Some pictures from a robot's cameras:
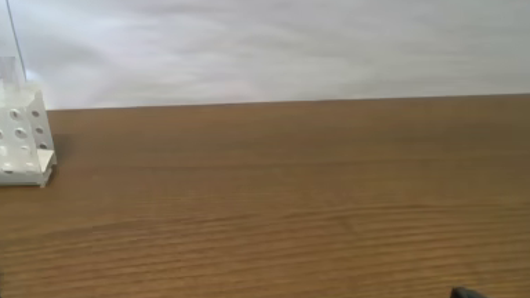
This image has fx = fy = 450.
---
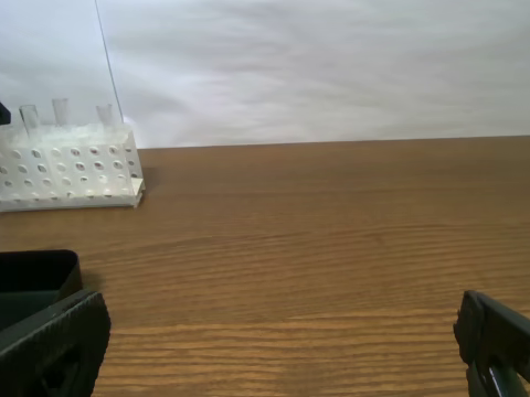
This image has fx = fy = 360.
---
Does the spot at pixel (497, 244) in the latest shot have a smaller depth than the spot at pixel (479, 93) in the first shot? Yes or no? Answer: Yes
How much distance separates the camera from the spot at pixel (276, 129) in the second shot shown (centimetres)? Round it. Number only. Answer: 62
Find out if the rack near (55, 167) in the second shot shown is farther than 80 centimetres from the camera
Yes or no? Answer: No
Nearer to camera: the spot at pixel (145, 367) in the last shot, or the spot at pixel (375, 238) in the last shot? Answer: spot at pixel (145, 367) in the last shot
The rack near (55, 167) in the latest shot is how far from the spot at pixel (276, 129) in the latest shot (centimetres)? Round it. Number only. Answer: 33
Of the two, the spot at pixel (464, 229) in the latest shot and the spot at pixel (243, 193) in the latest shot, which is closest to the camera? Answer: spot at pixel (464, 229) in the latest shot
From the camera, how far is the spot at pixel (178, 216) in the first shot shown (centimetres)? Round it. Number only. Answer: 41
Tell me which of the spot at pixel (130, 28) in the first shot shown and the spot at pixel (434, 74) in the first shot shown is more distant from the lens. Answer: spot at pixel (434, 74) in the first shot shown
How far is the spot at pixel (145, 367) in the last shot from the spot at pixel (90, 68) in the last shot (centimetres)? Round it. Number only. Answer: 46
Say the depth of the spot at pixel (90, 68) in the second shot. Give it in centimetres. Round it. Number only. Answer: 56
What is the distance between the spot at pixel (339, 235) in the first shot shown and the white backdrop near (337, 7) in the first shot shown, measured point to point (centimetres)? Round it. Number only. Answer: 32
